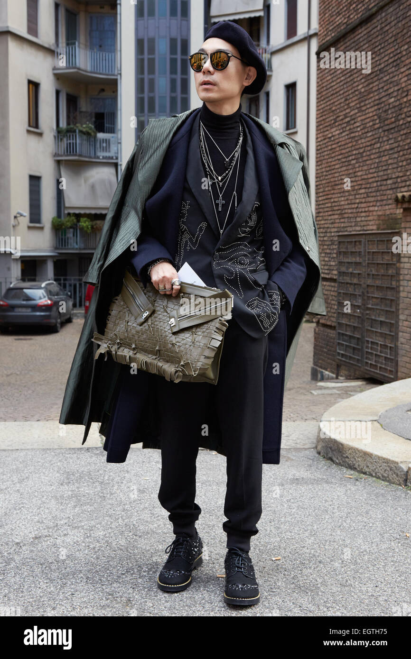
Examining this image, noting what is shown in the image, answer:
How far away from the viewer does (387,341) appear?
1055 centimetres

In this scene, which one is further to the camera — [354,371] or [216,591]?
[354,371]

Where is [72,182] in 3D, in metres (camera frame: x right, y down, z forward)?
(-6.11, -6.76, 32.25)

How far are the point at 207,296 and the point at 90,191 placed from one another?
30972 mm

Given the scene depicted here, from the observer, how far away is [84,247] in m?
31.9

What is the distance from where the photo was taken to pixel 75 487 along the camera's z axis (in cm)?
462

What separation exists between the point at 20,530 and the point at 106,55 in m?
32.7

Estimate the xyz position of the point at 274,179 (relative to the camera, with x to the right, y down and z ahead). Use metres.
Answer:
(0.30, -0.65, 3.06)

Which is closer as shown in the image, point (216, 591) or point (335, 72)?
point (216, 591)

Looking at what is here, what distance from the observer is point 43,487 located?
463 centimetres

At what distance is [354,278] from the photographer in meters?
11.7

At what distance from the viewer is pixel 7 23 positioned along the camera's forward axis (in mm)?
27906

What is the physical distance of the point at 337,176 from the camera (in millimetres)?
12297

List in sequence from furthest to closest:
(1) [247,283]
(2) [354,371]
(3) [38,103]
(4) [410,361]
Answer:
(3) [38,103] → (2) [354,371] → (4) [410,361] → (1) [247,283]

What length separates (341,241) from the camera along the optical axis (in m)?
12.2

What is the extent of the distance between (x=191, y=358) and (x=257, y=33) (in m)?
31.1

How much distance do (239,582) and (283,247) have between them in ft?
4.67

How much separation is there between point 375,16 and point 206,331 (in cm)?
975

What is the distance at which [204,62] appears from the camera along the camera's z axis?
2879mm

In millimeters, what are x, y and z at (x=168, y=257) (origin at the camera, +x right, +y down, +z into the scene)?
(-151, -296, 2881)

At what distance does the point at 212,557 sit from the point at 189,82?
32.1m

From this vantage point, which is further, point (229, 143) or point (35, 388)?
point (35, 388)

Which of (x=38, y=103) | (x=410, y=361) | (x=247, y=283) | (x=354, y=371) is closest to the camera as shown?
(x=247, y=283)
